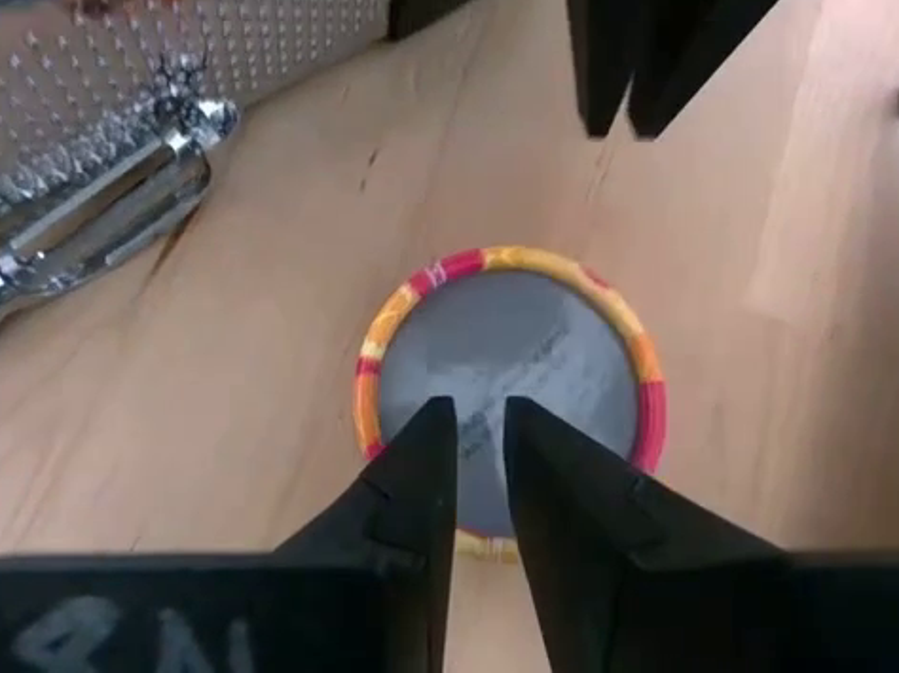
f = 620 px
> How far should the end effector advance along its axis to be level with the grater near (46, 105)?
roughly 2.9 cm
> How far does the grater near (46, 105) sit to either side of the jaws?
left by 8.3 cm
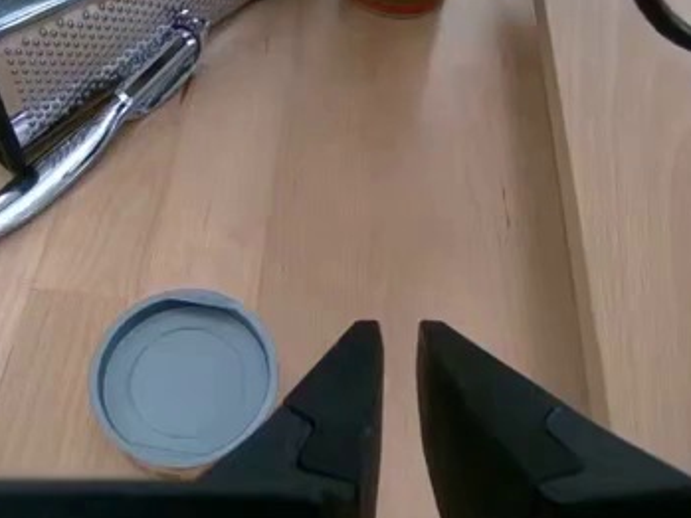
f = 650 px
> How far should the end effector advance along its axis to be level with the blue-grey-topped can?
roughly 10.3 cm
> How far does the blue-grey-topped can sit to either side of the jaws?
left by 6.6 cm
